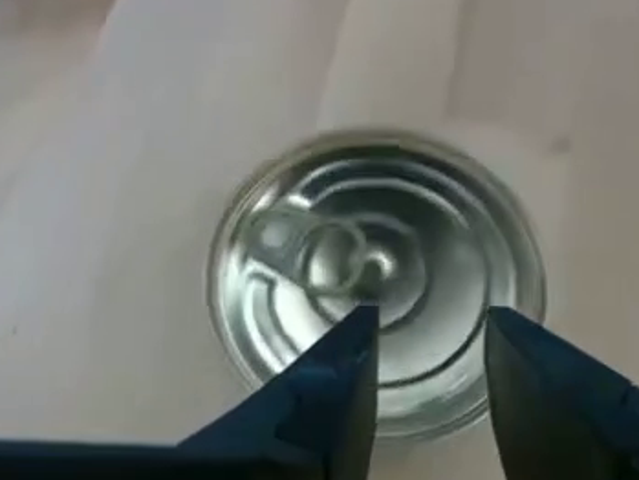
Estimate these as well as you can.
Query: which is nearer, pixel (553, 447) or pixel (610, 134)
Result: pixel (553, 447)
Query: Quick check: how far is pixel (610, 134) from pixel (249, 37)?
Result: 14.9 cm
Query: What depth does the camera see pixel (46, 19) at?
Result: 25.0 cm
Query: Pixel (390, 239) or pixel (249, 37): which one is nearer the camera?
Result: pixel (390, 239)
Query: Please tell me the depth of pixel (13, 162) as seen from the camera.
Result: 21.8 cm
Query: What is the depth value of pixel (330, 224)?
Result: 18.1 cm
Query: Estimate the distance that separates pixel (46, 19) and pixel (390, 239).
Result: 17.4 cm
